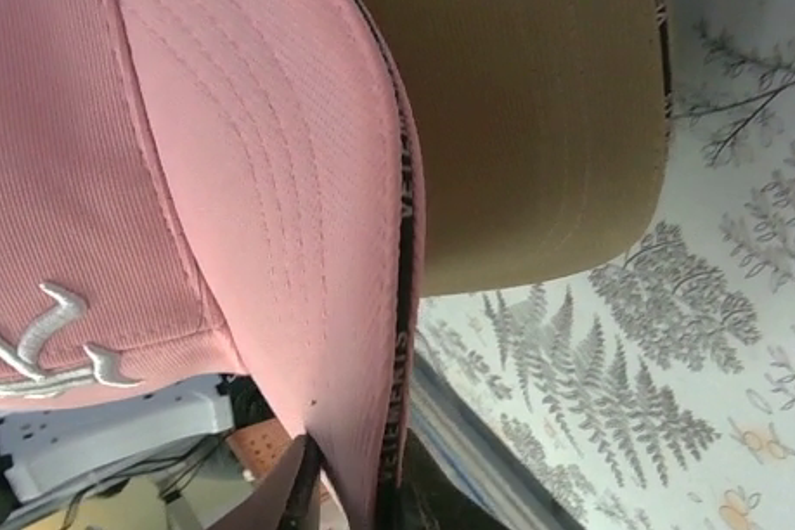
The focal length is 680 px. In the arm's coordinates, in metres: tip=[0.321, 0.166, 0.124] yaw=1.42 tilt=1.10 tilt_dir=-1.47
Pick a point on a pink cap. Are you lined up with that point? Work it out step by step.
Pink cap: at (108, 170)
Going straight down, the gripper lands at: (776, 224)
Error right in the image ≈ -0.065 m
Error up in the image ≈ 0.033 m
Image right, in the arm's axes = (cos(yaw), sin(yaw)) = (cos(1.42), sin(1.42)) = (0.150, 0.989)
Image up, in the arm's axes = (-sin(yaw), cos(yaw)) = (-0.989, 0.150)
Move = error right × image right + error up × image up = -0.065 × (0.150, 0.989) + 0.033 × (-0.989, 0.150) = (-0.042, -0.059) m
New position = tip + move = (0.321, 0.166) + (-0.042, -0.059) = (0.279, 0.107) m
Distance to move = √((-0.042)² + (-0.059)²) = 0.072 m
Lined up (within 0.02 m)? 0.072 ≥ 0.02, so no
